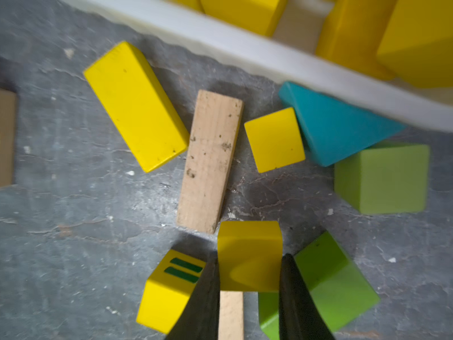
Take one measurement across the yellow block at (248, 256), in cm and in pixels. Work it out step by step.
Physical span ≈ 2.9 cm
Opposite edges: (217, 256), (282, 256)
Span in pixels = 282 - 217 = 65 px
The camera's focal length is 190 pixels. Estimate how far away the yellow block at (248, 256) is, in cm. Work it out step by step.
Depth = focal length * physical span / span in pixels = 190 * 2.9 / 65 = 8.5 cm
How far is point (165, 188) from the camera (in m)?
0.13
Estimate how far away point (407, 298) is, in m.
0.13
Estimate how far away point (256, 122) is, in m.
0.09
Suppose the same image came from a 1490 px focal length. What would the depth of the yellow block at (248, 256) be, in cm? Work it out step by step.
Depth = focal length * physical span / span in pixels = 1490 * 2.9 / 65 = 66.5 cm
